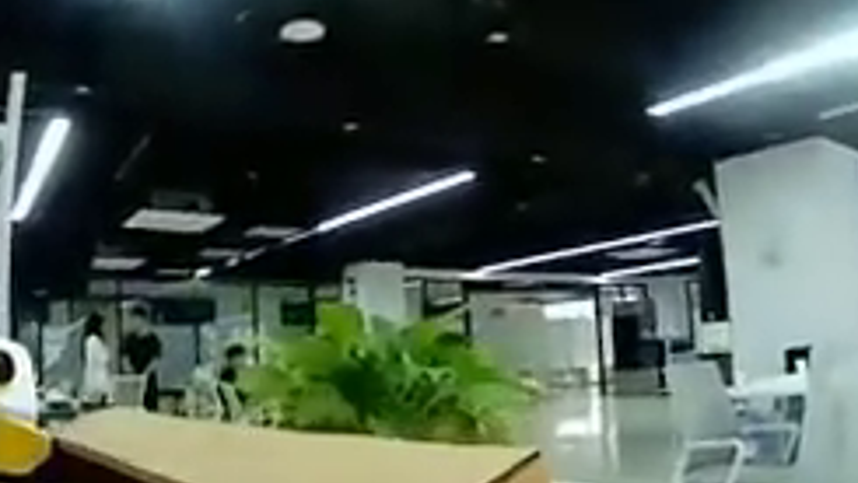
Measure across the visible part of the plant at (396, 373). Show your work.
Physical size ≈ 33.4 cm
Edges: (258, 362), (530, 385)
Apparent size = √((530 - 258)² + (385 - 362)²) = 273 px
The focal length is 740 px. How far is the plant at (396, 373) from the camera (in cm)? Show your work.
Depth = focal length × physical size / apparent size = 740 × 33.4 / 273 = 90.5 cm
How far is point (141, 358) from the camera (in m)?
5.25
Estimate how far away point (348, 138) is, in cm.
477.3
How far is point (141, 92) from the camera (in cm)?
394.1
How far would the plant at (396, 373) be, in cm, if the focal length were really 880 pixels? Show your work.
Depth = focal length × physical size / apparent size = 880 × 33.4 / 273 = 107.7 cm
